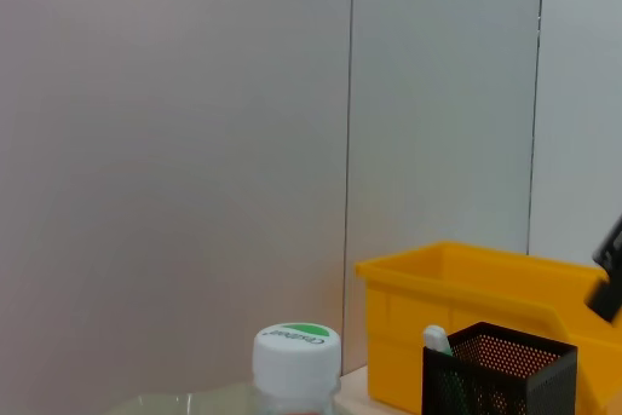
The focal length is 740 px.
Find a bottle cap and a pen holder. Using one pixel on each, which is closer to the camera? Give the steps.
Bottle cap: at (298, 356), depth ≈ 25.1 cm
Pen holder: at (505, 388), depth ≈ 42.2 cm
Depths: 25.1 < 42.2
Closer to the camera: bottle cap
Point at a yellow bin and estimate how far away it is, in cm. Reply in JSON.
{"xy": [499, 298], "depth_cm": 53.5}
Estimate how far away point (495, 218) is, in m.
0.932
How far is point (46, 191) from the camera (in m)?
0.436
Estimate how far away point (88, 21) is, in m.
0.446
